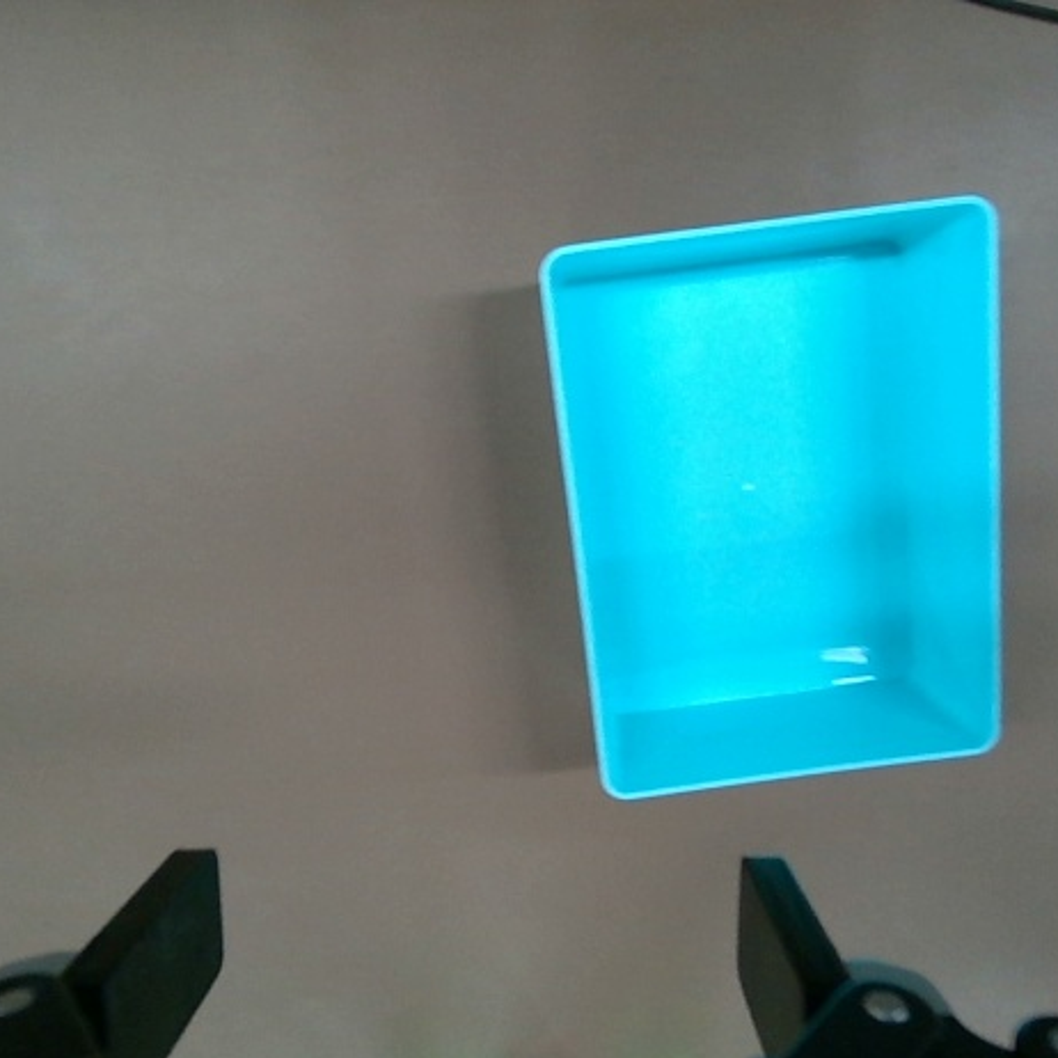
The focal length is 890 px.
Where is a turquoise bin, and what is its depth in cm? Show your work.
Position in the image: (777, 388)
Edge pixels: (572, 524), (997, 472)
Apparent size = √((997 − 572)² + (524 − 472)²) = 428 px
True size ≈ 25.8 cm
Depth = focal length × true size ÷ apparent size = 890 × 25.8 ÷ 428 = 53.6 cm
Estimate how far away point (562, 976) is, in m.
0.677
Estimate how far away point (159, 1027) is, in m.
0.126
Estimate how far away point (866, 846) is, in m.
0.657
